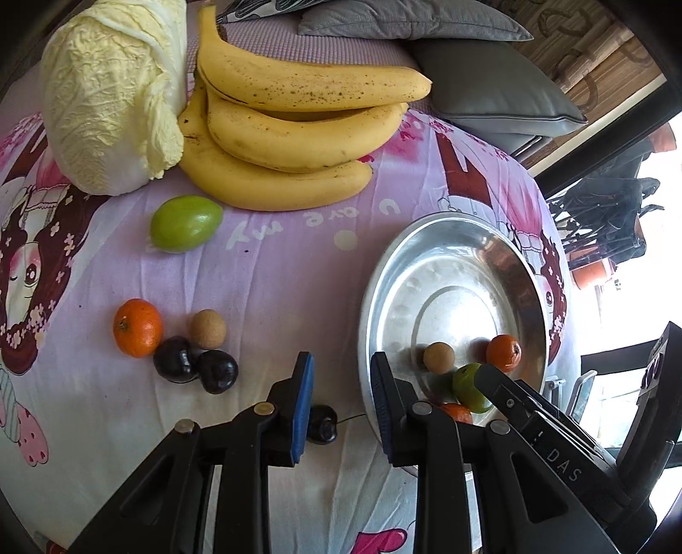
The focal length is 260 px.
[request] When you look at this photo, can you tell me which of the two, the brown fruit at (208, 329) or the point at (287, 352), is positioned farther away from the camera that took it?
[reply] point at (287, 352)
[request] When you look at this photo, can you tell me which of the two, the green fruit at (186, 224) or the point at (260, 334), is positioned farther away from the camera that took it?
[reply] point at (260, 334)
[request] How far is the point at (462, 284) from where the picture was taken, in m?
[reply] 0.234
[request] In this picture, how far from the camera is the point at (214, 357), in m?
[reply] 0.145
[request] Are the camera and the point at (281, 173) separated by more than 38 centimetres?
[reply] Nope
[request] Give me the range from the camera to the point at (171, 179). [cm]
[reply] 17.0
